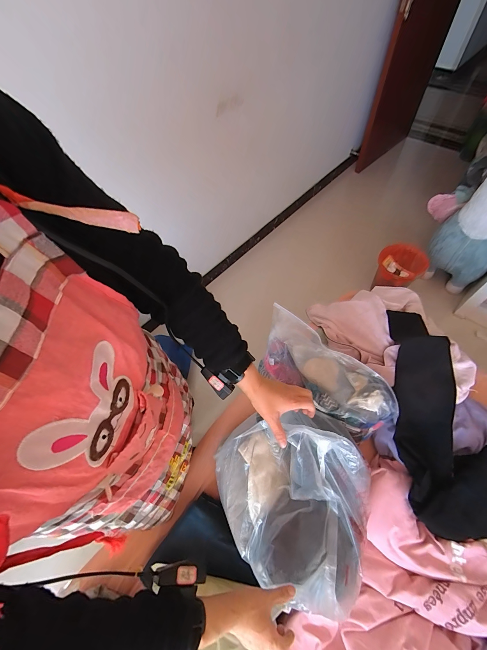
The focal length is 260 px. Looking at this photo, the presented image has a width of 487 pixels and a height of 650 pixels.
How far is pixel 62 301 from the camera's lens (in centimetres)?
22.2

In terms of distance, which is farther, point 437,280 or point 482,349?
point 437,280

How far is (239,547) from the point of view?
1.681ft

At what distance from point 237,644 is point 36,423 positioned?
1.890 ft

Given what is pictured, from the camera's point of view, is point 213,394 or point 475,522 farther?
point 213,394

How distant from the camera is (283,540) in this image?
462mm

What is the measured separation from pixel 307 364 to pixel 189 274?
46.4 cm

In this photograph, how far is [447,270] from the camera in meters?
1.566

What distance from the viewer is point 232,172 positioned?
5.744 feet

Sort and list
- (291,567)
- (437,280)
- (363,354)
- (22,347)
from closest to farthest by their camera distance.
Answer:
(22,347) → (291,567) → (363,354) → (437,280)

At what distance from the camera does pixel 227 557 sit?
0.538 metres

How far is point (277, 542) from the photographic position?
464 mm

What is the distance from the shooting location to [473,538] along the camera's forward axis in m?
0.530

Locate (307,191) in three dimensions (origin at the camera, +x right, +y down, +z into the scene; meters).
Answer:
(0.522, -1.026, 2.200)

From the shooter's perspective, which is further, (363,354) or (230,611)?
(363,354)

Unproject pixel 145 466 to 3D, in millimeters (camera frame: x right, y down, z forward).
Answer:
(-165, 245, 409)

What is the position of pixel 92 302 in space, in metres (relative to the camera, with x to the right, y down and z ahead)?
(-0.139, -0.016, 0.247)

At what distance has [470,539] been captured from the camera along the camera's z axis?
530 millimetres

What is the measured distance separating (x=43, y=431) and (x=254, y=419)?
507mm

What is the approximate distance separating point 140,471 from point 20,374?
12.20 inches

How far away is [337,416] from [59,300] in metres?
0.660

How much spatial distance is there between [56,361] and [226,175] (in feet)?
5.877

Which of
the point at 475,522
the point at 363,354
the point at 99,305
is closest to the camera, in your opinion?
the point at 99,305
